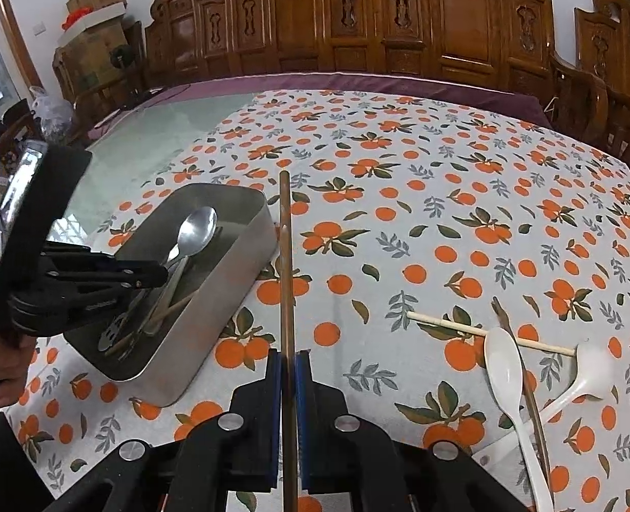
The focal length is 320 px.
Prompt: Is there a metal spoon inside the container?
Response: Yes, a shiny metal spoon is resting in it.

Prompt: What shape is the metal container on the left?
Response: It is a rectangle with rounded corners.

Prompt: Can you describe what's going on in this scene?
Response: A black gripper holds a thin brown stick upright over a table, while another black gripper reaches in from the left near a metal container. Spoons and sticks lie in the container and on the table, and carved wooden furniture stands in the background.

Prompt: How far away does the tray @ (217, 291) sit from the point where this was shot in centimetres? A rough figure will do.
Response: 23

